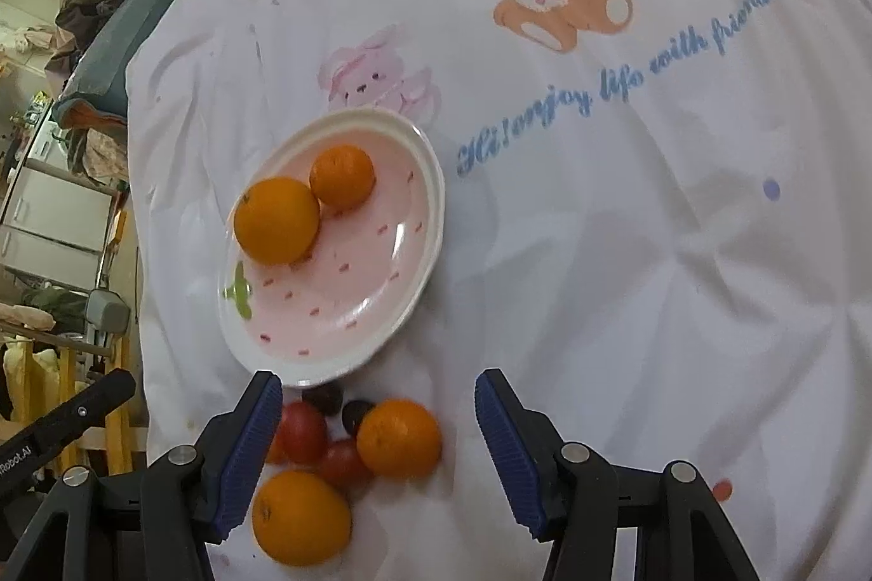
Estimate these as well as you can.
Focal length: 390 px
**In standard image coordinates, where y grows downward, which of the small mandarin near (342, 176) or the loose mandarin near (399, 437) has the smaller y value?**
the small mandarin

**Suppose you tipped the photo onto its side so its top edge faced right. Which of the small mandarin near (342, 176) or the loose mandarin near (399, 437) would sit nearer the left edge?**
the loose mandarin

